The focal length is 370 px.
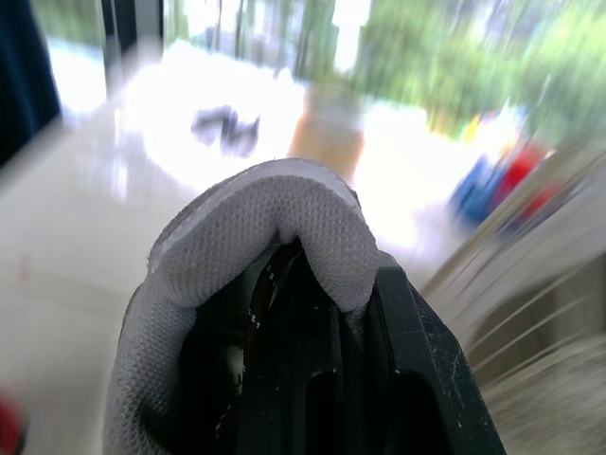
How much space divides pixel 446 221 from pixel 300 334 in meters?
0.387

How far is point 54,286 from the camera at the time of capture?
10.08 inches

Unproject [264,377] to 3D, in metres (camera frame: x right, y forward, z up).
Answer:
(-0.006, 0.058, -0.023)

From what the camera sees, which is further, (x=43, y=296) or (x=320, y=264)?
(x=43, y=296)

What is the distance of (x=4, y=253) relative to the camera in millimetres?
262

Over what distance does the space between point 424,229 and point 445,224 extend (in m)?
0.030

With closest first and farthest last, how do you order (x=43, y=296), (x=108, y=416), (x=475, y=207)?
(x=108, y=416), (x=43, y=296), (x=475, y=207)

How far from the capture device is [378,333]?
2.49 inches

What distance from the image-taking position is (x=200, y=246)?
0.201ft

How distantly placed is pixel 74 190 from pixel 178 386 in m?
0.302

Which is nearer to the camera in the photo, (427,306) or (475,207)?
(427,306)

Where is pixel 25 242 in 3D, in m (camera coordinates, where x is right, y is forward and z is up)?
(-0.207, 0.270, -0.010)

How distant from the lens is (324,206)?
0.206 ft

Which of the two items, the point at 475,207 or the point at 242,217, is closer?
the point at 242,217

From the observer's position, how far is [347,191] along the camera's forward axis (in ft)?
0.221

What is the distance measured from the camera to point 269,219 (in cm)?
6.3

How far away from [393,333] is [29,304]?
0.273m

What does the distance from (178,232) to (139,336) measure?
0.73 inches

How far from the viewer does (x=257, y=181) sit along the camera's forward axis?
6.2 centimetres

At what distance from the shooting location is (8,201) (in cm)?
29.1

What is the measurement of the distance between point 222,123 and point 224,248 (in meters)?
0.385

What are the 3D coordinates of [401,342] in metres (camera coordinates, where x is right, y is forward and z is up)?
(0.016, 0.060, -0.019)

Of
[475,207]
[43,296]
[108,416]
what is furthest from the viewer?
[475,207]
